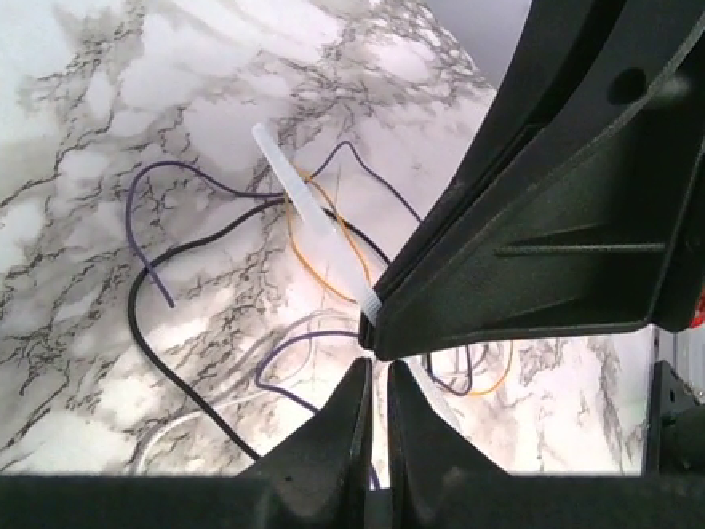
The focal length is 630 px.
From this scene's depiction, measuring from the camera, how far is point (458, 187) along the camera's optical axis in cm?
15.0

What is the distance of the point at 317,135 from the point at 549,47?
23.9 cm

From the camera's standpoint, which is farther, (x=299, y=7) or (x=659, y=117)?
(x=299, y=7)

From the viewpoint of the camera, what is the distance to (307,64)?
0.420 metres

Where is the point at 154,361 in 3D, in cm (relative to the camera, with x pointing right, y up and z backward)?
(-7.2, -3.6, -23.0)

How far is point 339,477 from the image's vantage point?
0.259ft

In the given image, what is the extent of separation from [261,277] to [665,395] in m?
0.378

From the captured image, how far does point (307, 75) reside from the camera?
1.352ft

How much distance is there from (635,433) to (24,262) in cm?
41.8

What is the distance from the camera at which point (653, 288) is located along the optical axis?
16.1 centimetres

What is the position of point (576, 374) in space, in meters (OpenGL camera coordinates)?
(0.160, -0.079, -0.435)

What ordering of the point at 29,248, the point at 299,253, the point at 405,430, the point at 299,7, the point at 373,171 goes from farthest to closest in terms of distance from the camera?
the point at 299,7
the point at 373,171
the point at 299,253
the point at 29,248
the point at 405,430

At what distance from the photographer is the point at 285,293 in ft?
0.961

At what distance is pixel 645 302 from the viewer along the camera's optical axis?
0.163m

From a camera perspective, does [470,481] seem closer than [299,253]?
Yes

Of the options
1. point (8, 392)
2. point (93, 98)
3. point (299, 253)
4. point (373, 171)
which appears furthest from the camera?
point (373, 171)

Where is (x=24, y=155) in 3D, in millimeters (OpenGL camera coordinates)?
(-123, 41, -243)

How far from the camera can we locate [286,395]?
0.262 metres

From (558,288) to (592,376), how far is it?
1.057 feet

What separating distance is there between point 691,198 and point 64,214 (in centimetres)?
21.2

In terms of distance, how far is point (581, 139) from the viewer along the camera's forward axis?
138mm

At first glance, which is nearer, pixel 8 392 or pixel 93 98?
pixel 8 392

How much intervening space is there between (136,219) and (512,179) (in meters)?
0.172
